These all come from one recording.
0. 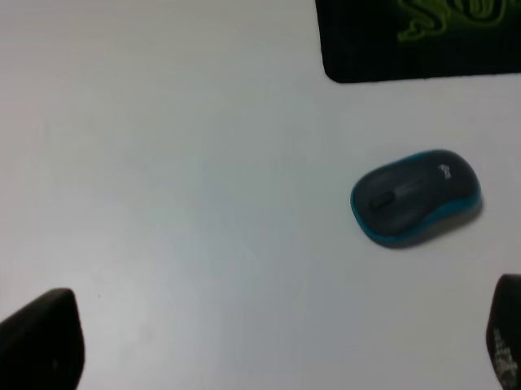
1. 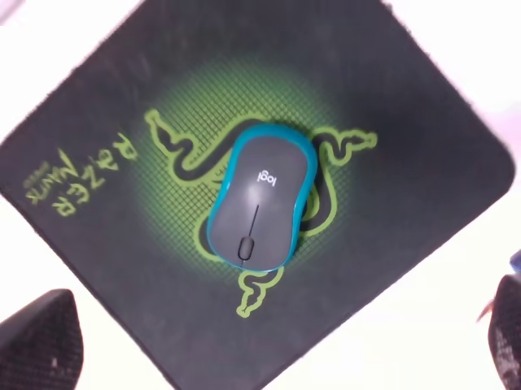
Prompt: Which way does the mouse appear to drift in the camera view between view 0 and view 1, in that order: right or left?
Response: Left

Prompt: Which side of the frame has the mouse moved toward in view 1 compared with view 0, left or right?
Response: Left

